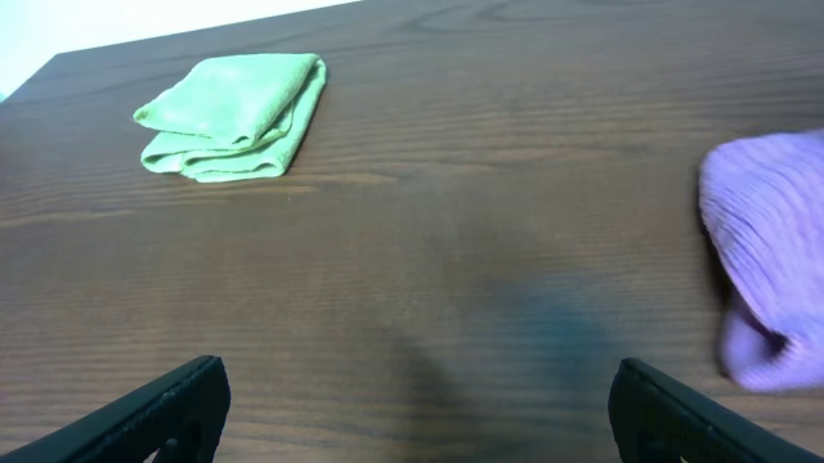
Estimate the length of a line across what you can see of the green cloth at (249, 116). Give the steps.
Actual span ≈ 14.7 cm
Opposite edges: (144, 125), (313, 111)
Span in pixels = sqrt((313 - 144)^2 + (125 - 111)^2) = 170 px
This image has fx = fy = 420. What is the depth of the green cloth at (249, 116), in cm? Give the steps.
Depth = focal length * actual span / span in pixels = 420 * 14.7 / 170 = 36.3 cm
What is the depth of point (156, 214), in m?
0.332
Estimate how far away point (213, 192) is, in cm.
33.7
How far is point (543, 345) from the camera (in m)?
0.215
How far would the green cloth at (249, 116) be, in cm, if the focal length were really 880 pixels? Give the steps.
Depth = focal length * actual span / span in pixels = 880 * 14.7 / 170 = 76.1 cm
